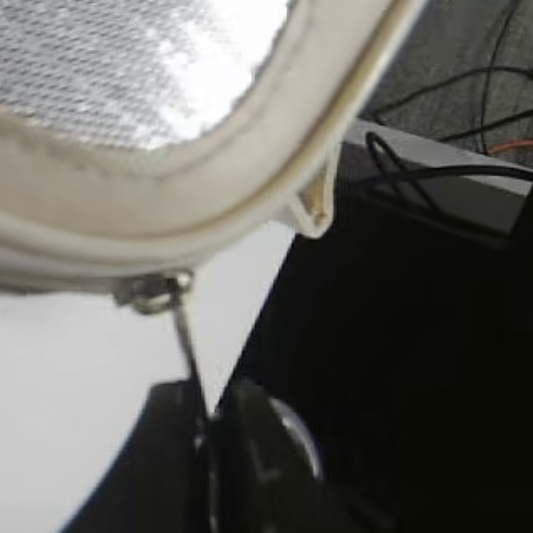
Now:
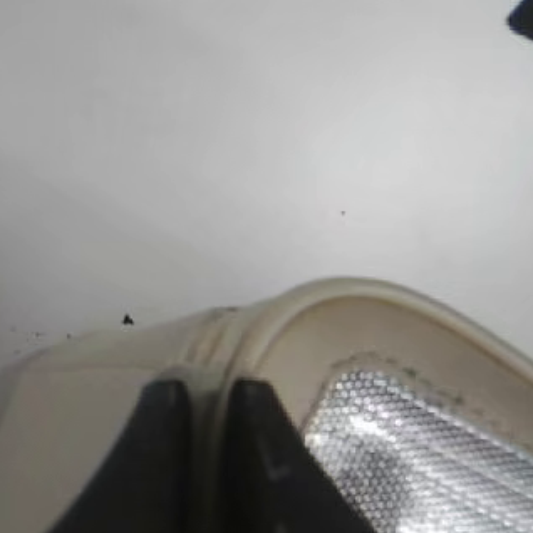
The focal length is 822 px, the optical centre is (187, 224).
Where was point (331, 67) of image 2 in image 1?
out of view
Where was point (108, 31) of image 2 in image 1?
out of view
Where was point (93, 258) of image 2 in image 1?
out of view
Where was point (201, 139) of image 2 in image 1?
out of view
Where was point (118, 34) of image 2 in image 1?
out of view
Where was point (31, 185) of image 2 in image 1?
out of view
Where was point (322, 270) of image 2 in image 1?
out of view
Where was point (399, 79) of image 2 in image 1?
out of view
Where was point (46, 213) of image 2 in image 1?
out of view
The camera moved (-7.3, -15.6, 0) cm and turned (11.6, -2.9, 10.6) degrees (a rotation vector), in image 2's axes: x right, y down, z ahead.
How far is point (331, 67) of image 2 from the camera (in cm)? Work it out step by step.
In image 1: out of view, so can't triangulate
Depth by eye ~ 31.2 cm
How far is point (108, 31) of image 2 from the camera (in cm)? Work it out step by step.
In image 1: out of view, so can't triangulate
Depth by eye ~ 28.0 cm
